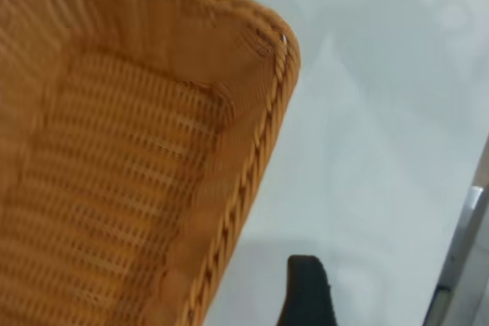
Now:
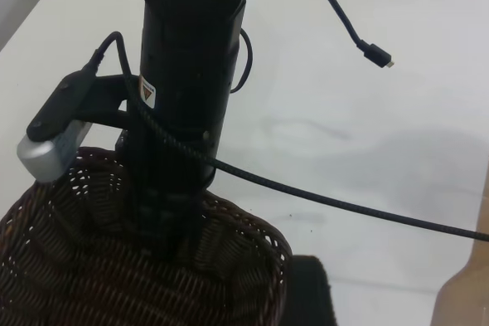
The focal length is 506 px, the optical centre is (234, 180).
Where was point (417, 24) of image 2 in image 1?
out of view
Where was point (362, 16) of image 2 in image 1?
out of view
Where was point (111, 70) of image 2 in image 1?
out of view
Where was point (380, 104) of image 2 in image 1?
out of view
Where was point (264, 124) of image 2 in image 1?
out of view
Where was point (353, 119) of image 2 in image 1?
out of view
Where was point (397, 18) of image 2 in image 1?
out of view
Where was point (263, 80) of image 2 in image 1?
out of view
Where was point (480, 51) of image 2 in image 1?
out of view
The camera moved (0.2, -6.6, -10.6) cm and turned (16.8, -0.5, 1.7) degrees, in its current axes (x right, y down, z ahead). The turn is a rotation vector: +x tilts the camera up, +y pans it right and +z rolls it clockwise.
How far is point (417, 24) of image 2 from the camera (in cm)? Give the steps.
Same point in image 1: out of view, so can't triangulate
Depth by eye ≈ 66.7 cm
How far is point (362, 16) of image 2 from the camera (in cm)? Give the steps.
Same point in image 1: out of view, so can't triangulate
Depth by eye ≈ 67.0 cm
